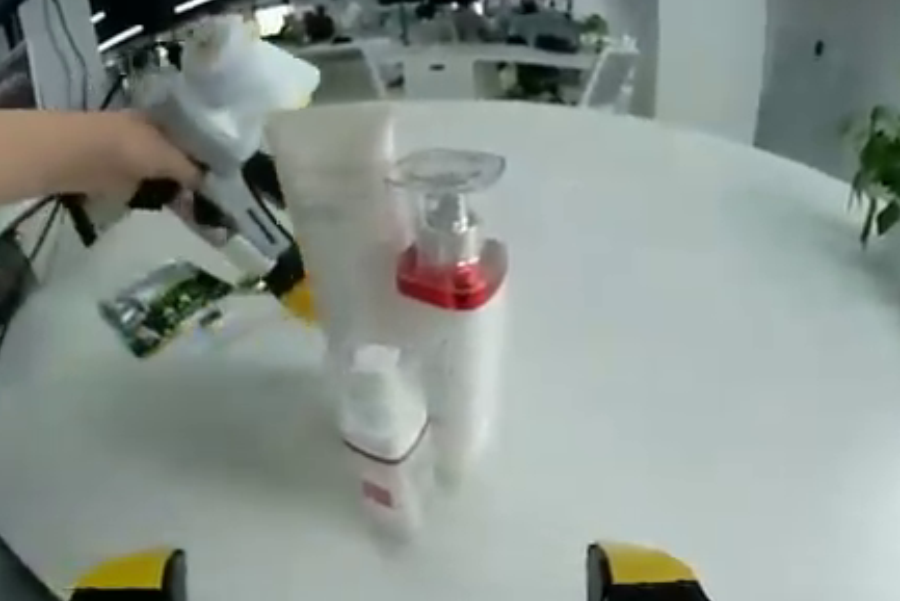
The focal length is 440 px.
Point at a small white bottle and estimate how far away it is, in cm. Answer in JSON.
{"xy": [381, 414], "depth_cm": 15.0}
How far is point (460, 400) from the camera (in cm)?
19.1
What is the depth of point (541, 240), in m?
0.413
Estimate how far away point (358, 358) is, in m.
0.145
